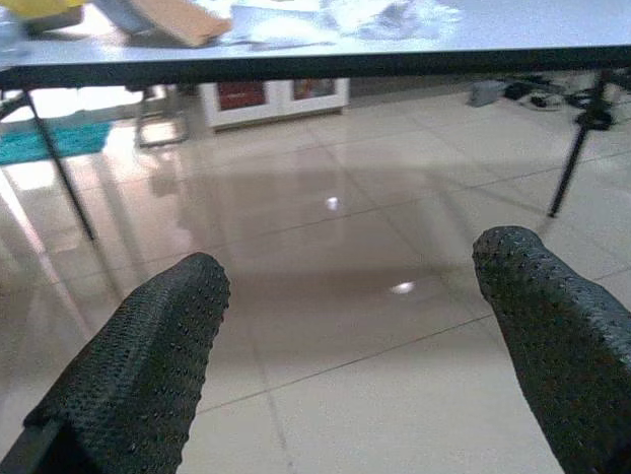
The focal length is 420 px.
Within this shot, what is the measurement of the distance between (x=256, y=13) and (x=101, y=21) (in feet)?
0.67

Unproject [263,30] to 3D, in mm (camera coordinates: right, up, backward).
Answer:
(-54, 214, -427)

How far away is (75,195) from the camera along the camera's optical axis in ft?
3.73

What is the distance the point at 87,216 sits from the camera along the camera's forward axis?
1.31 meters

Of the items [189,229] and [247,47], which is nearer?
[247,47]

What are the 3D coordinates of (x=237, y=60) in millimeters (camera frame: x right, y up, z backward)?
(-76, 174, -406)

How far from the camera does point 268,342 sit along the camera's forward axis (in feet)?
3.00

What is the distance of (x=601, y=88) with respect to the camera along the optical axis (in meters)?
0.99

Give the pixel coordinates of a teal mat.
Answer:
(45, 144)

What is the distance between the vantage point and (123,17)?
1.428ft

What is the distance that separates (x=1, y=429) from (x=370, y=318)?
0.77 meters

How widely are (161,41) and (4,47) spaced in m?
0.14

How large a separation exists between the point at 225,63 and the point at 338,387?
653 millimetres

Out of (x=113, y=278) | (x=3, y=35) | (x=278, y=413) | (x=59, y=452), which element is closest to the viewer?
(x=59, y=452)

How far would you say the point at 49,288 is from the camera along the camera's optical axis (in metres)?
1.06

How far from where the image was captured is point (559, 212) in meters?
1.24

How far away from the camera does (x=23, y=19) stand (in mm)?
462

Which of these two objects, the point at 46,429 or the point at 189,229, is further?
the point at 189,229
